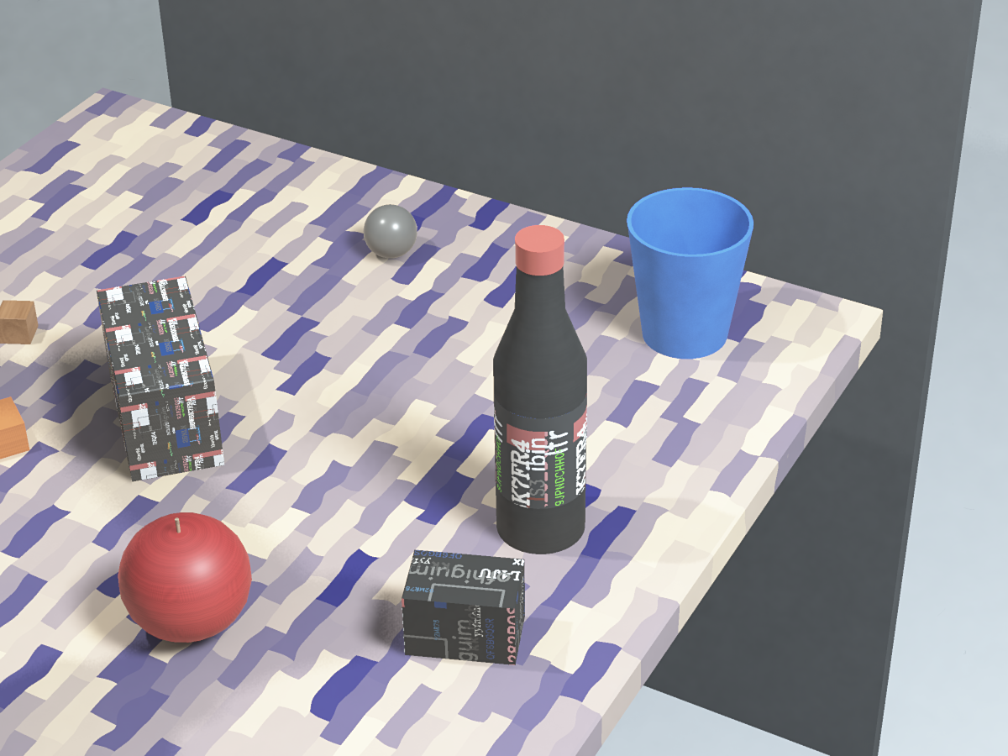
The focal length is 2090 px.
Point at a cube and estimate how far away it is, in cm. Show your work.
Position in the image: (18, 322)
Endpoints: (19, 301), (19, 343)
Span in pixels = 343 - 301 = 42 px
Real span ~ 3.2 cm
Distance = focal length * real span / span in pixels = 2090 * 3.2 / 42 = 159.2 cm
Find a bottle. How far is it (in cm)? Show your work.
Position in the image: (540, 406)
Endpoints: (494, 389), (586, 389)
Span in pixels = 586 - 494 = 92 px
Real span ~ 5.8 cm
Distance = focal length * real span / span in pixels = 2090 * 5.8 / 92 = 131.8 cm
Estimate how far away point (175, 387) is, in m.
1.42
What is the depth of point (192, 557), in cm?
128.3
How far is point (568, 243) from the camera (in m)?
1.68
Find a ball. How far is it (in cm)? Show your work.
Position in the image: (390, 231)
Endpoints: (390, 204), (390, 258)
Span in pixels = 258 - 204 = 54 px
Real span ~ 4.2 cm
Distance = focal length * real span / span in pixels = 2090 * 4.2 / 54 = 162.6 cm
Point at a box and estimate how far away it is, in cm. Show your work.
Position in the image: (464, 606)
Endpoints: (402, 601), (524, 612)
Span in pixels = sqrt((524 - 402)**2 + (612 - 601)**2) = 122 px
Real span ~ 7.6 cm
Distance = focal length * real span / span in pixels = 2090 * 7.6 / 122 = 130.2 cm
